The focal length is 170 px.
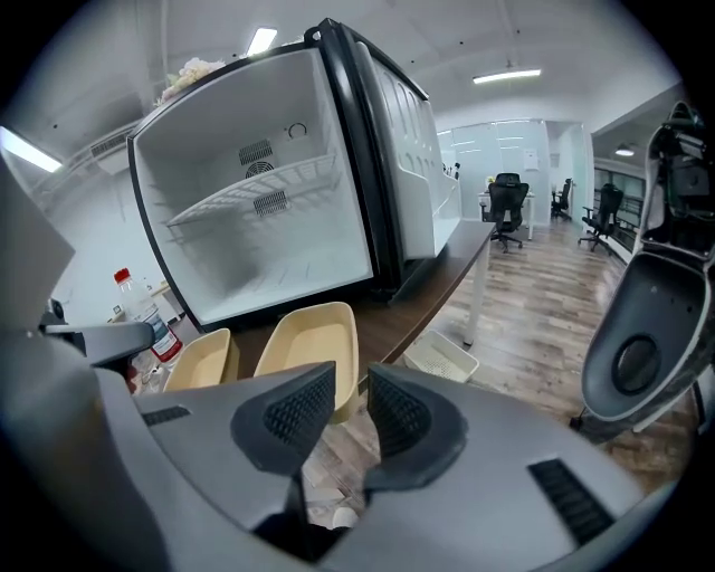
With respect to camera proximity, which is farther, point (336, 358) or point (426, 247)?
point (426, 247)

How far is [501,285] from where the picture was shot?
54.28 inches

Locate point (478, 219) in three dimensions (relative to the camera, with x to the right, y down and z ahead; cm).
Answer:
(280.5, -141.3, 317.7)

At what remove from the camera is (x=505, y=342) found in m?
0.867

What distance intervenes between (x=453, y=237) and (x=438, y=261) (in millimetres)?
225

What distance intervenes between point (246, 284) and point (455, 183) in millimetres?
662

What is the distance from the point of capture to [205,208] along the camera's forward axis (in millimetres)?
259

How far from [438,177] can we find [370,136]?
34.6cm

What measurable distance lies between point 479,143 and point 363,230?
4.506 m

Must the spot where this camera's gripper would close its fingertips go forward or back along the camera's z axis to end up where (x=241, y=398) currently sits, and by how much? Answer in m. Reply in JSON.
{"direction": "back", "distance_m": 0.052}

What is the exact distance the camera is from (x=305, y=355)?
226mm

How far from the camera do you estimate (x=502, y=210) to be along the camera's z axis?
1713 mm

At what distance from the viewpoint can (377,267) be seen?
0.306m

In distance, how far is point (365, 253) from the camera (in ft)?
0.957

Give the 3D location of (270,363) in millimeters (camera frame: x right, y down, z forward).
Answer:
(-106, 104, 190)

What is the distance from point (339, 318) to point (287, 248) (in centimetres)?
30.4

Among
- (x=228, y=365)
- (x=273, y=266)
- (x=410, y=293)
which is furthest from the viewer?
(x=273, y=266)

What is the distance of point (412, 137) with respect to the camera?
0.292 metres

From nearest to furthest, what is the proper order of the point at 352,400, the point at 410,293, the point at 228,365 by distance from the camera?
1. the point at 352,400
2. the point at 228,365
3. the point at 410,293

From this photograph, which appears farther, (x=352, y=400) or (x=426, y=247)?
(x=426, y=247)

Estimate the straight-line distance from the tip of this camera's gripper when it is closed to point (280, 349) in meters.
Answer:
0.157

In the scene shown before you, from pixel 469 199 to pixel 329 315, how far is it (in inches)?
172.80

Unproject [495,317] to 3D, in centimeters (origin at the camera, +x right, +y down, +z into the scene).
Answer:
(109.3, 27.8, 107.0)

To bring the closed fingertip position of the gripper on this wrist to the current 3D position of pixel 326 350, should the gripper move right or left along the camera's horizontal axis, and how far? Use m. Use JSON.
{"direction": "left", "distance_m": 0.032}

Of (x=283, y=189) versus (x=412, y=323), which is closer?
(x=412, y=323)

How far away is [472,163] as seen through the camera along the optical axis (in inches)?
110.46

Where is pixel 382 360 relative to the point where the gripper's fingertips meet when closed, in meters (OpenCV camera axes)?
(0.043, 0.046, 0.095)
